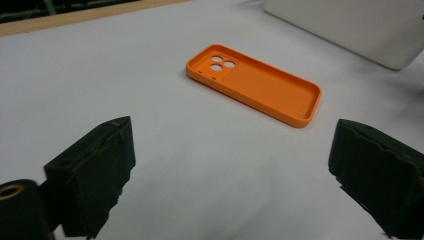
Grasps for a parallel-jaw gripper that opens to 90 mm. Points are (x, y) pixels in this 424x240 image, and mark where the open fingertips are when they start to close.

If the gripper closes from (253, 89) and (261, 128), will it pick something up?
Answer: Yes

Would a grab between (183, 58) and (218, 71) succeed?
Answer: Yes

